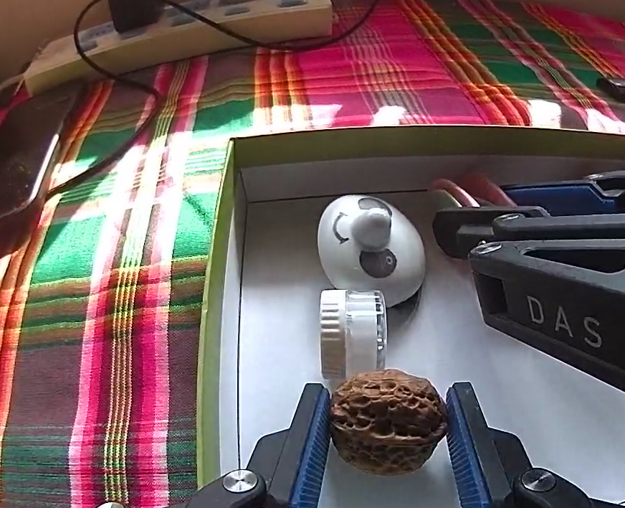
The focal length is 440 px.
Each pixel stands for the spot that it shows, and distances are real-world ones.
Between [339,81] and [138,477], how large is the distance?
0.236 metres

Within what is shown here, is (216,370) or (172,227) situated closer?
(216,370)

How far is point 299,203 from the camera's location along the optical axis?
7.29 inches

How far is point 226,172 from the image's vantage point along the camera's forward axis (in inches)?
6.09

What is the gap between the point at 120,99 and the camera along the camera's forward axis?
277 mm

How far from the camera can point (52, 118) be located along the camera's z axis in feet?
0.811

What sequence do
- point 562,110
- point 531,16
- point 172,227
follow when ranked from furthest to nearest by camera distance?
point 531,16
point 562,110
point 172,227

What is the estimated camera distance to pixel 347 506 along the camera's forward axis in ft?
0.366

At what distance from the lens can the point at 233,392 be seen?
0.430ft

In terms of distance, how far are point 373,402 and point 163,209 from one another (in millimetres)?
136

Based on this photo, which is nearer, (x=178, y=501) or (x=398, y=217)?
(x=178, y=501)

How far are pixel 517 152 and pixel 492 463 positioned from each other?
137mm

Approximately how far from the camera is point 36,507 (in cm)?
11.4

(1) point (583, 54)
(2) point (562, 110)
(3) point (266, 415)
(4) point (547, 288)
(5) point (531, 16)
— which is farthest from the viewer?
(5) point (531, 16)

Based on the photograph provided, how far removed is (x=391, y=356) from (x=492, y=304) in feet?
0.178

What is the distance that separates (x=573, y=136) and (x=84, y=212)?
9.11 inches

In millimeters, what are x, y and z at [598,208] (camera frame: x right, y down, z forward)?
(92, -16, 121)

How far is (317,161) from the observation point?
0.569 feet

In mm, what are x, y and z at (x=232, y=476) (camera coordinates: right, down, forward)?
(-17, 44, 79)

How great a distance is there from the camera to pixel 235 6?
306mm

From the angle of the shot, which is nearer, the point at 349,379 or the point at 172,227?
the point at 349,379

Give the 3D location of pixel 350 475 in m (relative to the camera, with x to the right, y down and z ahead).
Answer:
(0.009, 0.064, 0.117)

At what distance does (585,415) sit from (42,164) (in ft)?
0.917
